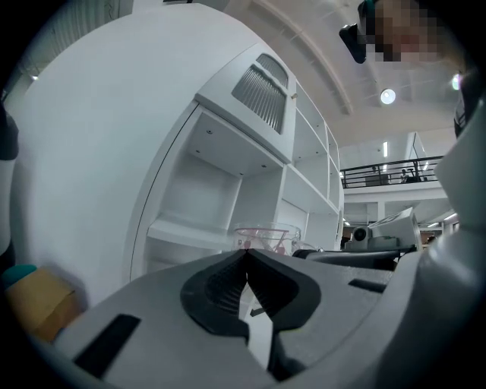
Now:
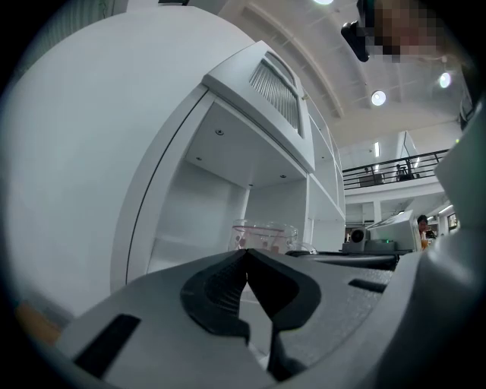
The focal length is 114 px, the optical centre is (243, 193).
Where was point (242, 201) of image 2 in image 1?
[235, 189]
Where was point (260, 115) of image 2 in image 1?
[238, 120]
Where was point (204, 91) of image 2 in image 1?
[196, 105]
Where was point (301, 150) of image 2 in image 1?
[278, 145]
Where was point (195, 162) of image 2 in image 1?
[195, 154]
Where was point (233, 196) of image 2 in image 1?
[227, 184]
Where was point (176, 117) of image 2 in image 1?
[178, 127]
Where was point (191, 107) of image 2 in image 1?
[188, 119]
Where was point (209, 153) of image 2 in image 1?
[206, 147]
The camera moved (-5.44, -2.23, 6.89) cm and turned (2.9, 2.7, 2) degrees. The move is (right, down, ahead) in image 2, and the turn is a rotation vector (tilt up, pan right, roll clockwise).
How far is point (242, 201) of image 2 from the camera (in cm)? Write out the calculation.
Same point in image 1: (235, 189)
Lens distortion: small
Without the rotation = (235, 189) rotated by (-2.9, -2.7, -2) degrees = (230, 195)
Parallax in x = 230 - 242 = -12 px
Pixels from centre = 230 - 243 = -13 px
Depth = (focal length * move right - pixels from centre * move ahead) / parallax = (114 * (-5.44) - (-13) * 6.89) / (-12) = (-620.16 - (-89.57)) / (-12) = -530.59 / (-12) = 44.2 cm
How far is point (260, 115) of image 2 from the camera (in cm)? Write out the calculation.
Same point in image 1: (238, 120)
Lens distortion: too large to triangulate
Depth: about 16.0 cm
